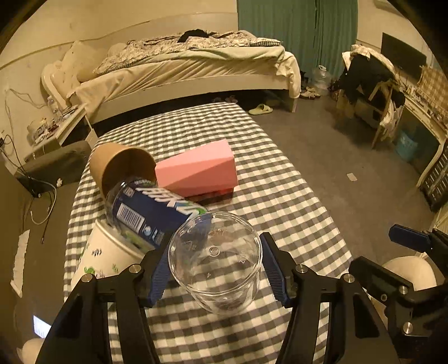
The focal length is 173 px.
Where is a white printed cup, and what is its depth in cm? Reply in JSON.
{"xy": [104, 258], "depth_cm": 12.1}
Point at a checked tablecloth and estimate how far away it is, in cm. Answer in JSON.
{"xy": [251, 168], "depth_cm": 26.4}
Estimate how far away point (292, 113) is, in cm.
144.0
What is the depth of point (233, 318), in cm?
13.9
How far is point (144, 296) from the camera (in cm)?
6.1
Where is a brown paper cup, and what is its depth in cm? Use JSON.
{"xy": [120, 165], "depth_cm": 18.7}
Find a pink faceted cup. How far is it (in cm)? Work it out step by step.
Pixel: (199, 168)
Edge pixels: (157, 182), (235, 165)
Span in pixels = sqrt((235 - 157)^2 + (182 - 165)^2) = 80 px
Physical span ≈ 9.4 cm
Depth = focal length * physical span / span in pixels = 173 * 9.4 / 80 = 20.3 cm
